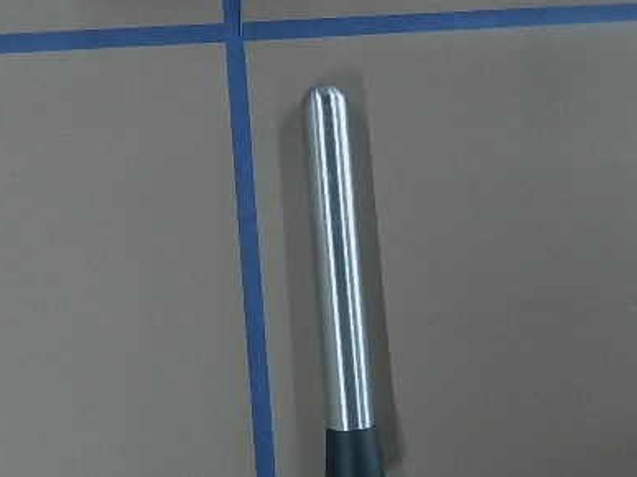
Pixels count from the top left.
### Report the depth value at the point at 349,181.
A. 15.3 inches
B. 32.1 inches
A

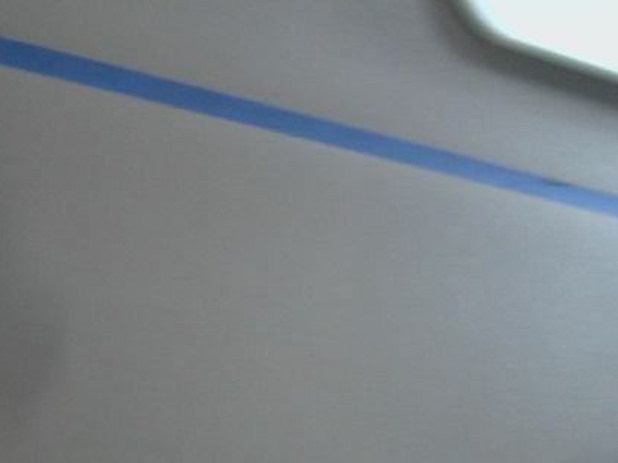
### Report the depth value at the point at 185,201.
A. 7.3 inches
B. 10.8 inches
B

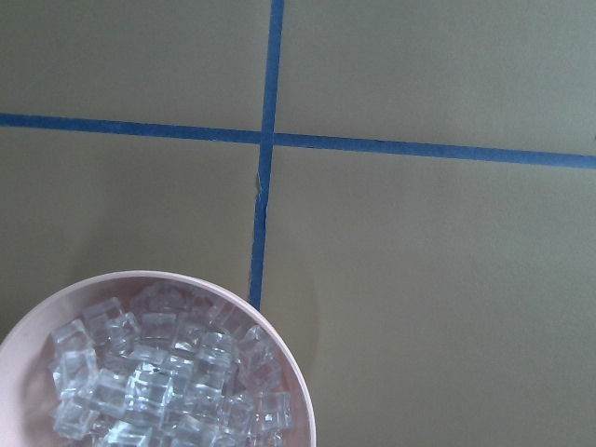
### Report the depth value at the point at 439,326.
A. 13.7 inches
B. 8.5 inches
A

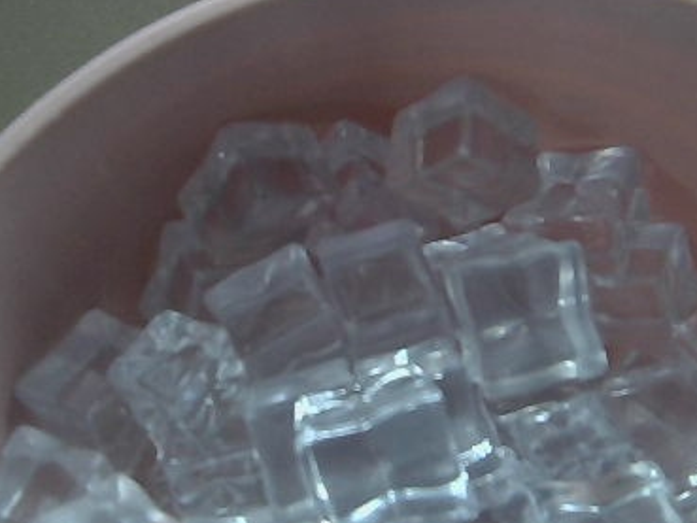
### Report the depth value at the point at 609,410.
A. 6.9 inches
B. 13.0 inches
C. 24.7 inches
A

